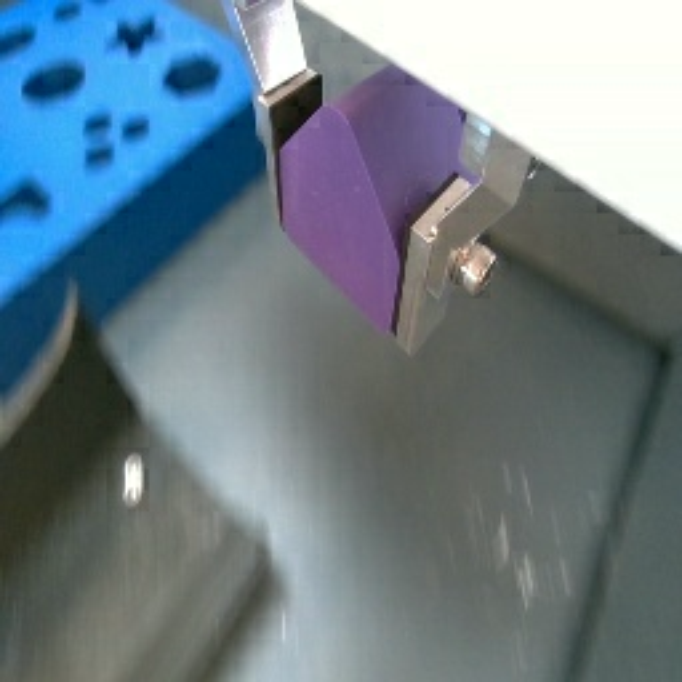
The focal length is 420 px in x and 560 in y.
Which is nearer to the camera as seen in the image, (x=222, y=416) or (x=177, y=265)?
(x=222, y=416)

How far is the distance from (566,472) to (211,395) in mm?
192

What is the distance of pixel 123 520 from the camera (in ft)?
0.649

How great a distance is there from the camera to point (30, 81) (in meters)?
0.294

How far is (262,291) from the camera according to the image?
26.8cm

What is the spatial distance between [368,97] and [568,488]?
0.180 meters

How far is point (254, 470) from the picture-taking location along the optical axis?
0.216m

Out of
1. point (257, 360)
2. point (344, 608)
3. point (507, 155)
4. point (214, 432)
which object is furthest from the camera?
point (257, 360)

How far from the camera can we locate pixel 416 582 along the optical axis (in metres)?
0.191

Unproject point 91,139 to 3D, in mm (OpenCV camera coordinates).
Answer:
(-151, -95, 258)

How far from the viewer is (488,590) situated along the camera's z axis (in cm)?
18.9

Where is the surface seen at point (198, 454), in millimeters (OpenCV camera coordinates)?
(-71, 45, 220)

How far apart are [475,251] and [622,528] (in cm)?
15.4

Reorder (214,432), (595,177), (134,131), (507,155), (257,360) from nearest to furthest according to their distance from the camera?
(595,177) → (507,155) → (214,432) → (257,360) → (134,131)

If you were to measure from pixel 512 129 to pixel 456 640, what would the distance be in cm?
17.1

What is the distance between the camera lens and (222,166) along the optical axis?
283mm

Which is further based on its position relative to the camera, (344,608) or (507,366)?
(507,366)

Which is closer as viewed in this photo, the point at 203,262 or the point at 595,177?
the point at 595,177

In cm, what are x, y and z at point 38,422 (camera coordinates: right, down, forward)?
(-12.5, 2.6, 17.5)

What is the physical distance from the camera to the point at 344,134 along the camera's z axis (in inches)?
4.40

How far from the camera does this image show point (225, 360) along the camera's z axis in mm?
245

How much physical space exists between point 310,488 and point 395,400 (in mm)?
60

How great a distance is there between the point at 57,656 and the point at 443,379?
20.8 centimetres
